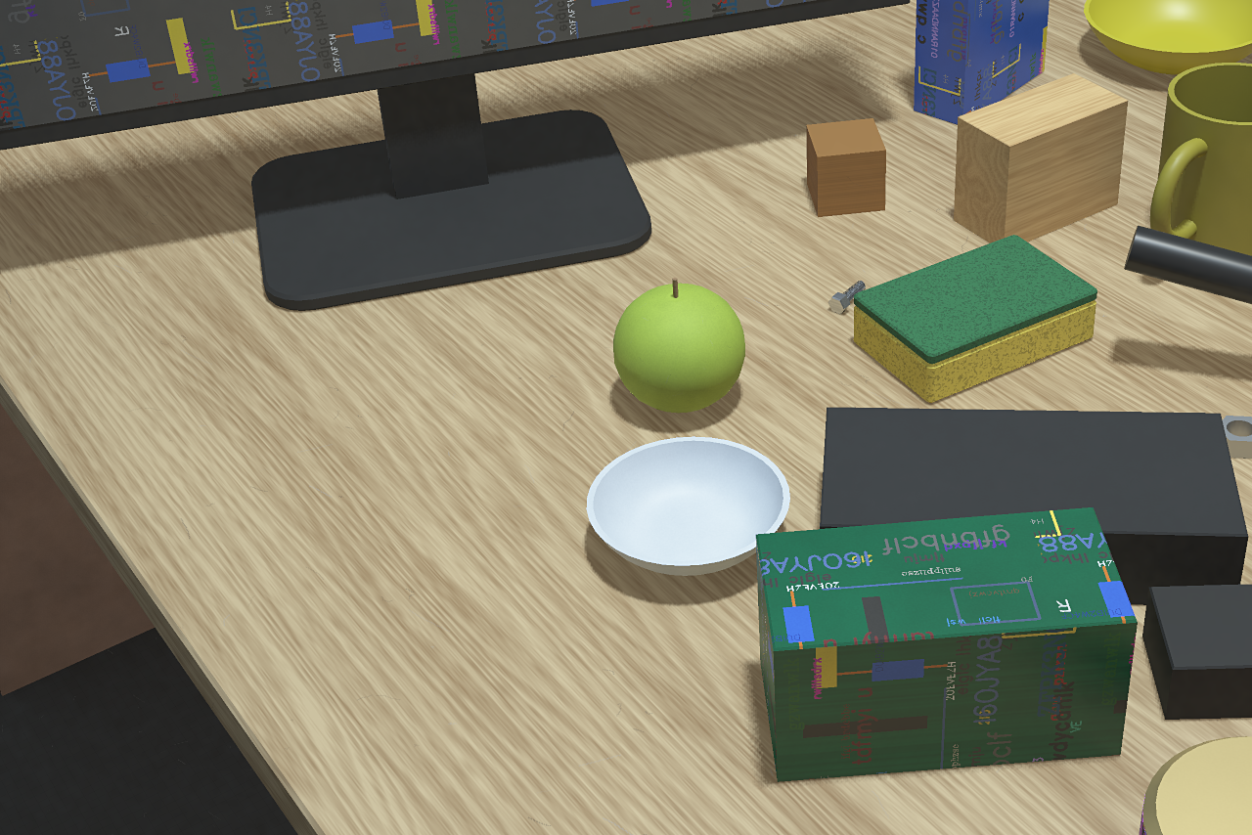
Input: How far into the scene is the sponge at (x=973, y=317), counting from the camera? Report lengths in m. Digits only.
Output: 0.911
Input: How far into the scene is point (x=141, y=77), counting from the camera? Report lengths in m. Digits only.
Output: 1.000
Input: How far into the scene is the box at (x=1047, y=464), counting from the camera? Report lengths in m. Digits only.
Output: 0.798
